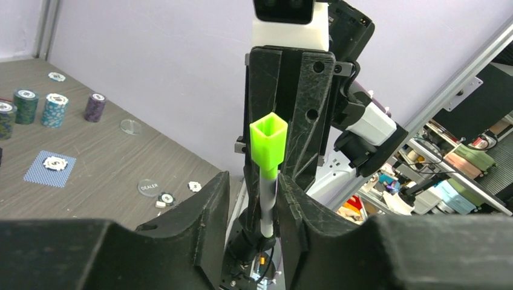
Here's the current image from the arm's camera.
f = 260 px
To bring the blue patterned card at (40, 175) toward the neon green pen cap at (268, 129), should the gripper drag it leftward in the image?
Answer: no
Treating the picture as a map oriented with north at the top, which is further south: the neon green pen cap at (268, 129) or the blue patterned card at (40, 175)?
Answer: the blue patterned card
Which border of the frame, right or left, lies nearest the blue patterned card at (40, 175)?
Answer: left
If the neon green pen cap at (268, 129) is ranked as less distant from the camera than the blue patterned card at (40, 175), is that ranking wrong or correct?
Answer: correct
If a robot cleared objects in order of distance from the camera, nearest first, would the neon green pen cap at (268, 129) be cleared before the blue patterned card at (40, 175)?
Answer: yes
If the robot must leave behind whichever item appears nearer the top of the photo, which of the blue patterned card at (40, 175) or the neon green pen cap at (268, 129) does it take?
Answer: the blue patterned card
